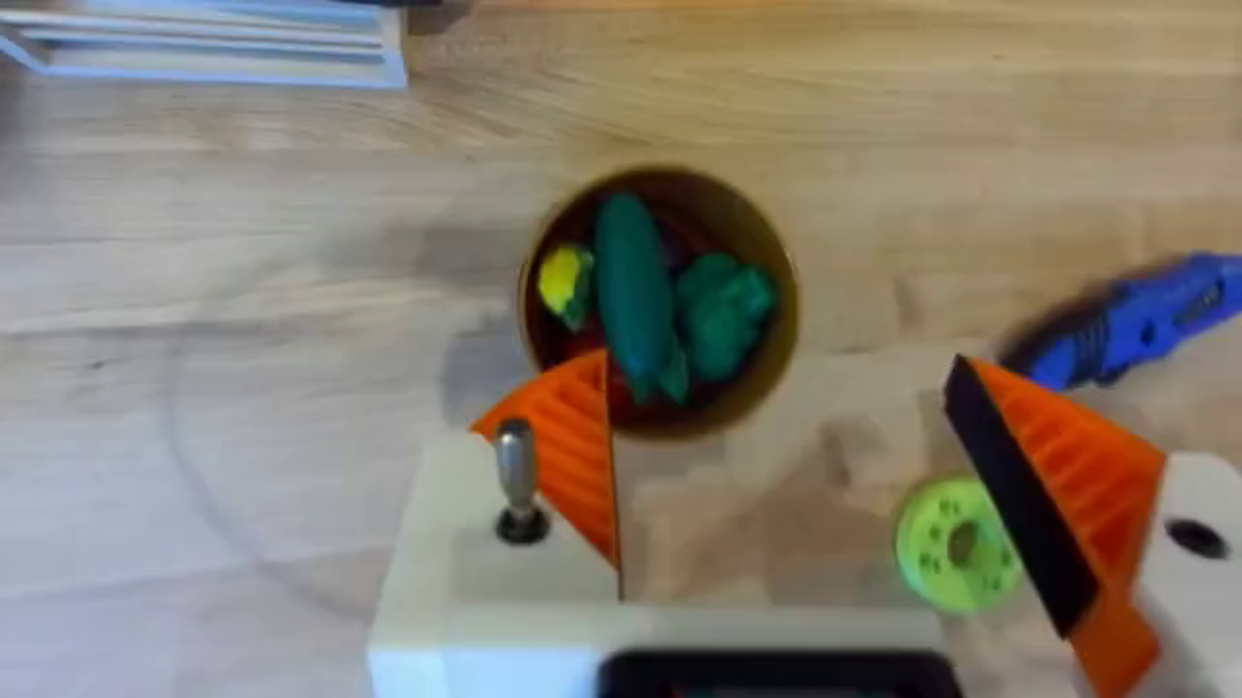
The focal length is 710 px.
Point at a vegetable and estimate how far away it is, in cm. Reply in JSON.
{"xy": [631, 291], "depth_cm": 32.6}
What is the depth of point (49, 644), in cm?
37.0
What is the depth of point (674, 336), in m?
0.350
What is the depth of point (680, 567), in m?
0.440
